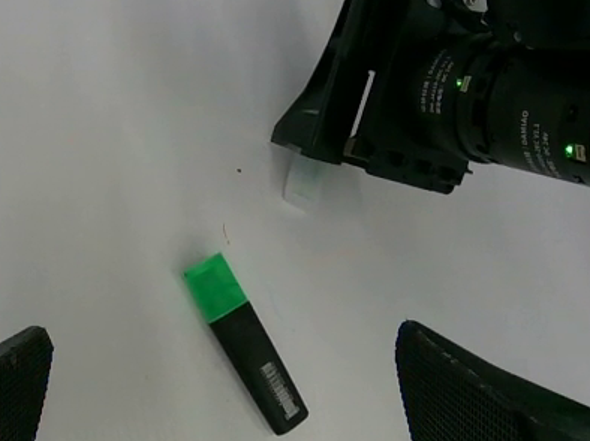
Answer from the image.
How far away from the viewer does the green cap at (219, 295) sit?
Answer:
12.7in.
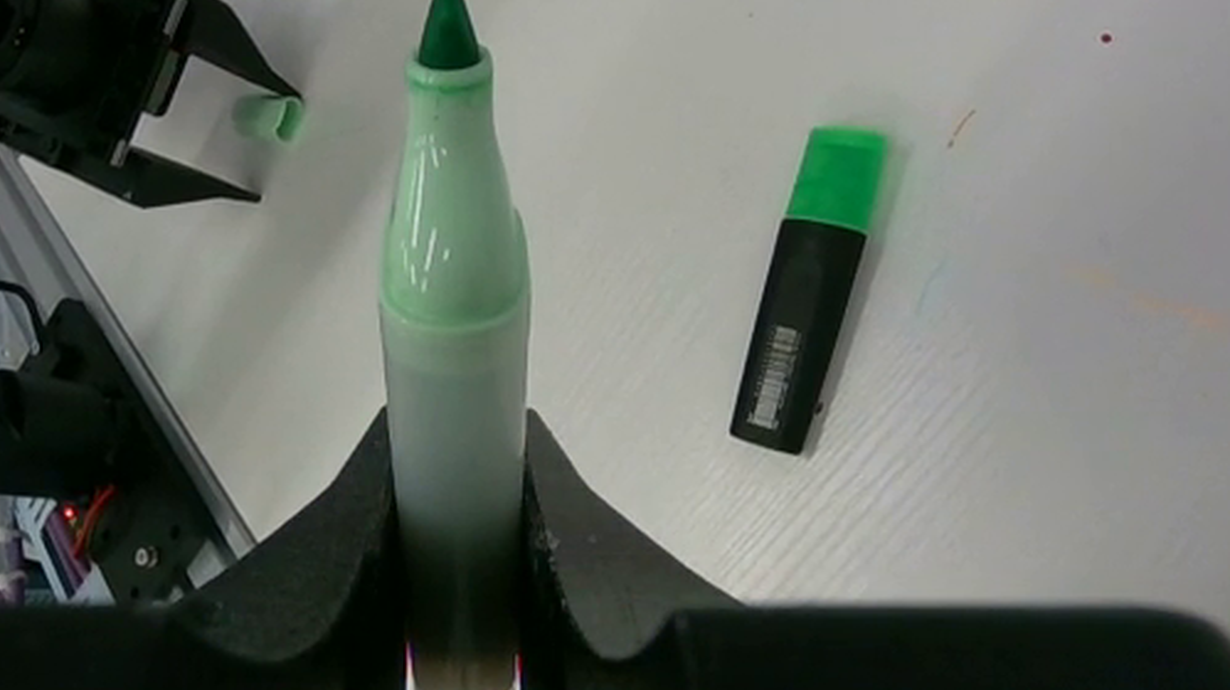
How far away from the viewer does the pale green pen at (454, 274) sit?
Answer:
3.3in.
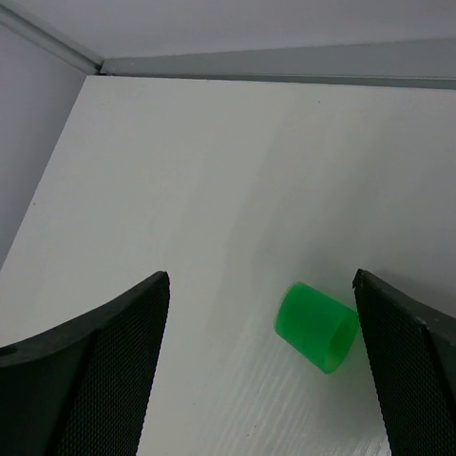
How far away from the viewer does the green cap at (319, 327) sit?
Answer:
5.5in.
